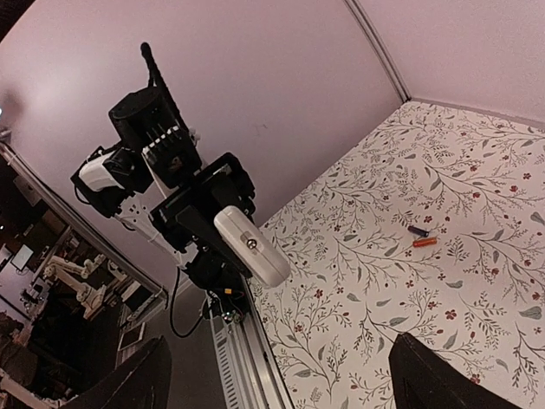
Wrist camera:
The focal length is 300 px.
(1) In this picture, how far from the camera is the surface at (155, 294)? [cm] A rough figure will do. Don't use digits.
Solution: eighty-nine centimetres
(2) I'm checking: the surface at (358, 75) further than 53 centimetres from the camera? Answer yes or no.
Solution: yes
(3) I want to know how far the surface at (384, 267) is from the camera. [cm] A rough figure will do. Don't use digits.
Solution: forty-nine centimetres
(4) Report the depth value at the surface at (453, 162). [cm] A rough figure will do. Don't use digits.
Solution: fifty-four centimetres
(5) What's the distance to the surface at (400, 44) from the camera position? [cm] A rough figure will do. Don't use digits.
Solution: seventy-one centimetres
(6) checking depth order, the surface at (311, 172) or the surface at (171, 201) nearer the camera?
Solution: the surface at (171, 201)
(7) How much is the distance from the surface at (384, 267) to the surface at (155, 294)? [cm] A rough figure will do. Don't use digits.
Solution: seventy-three centimetres
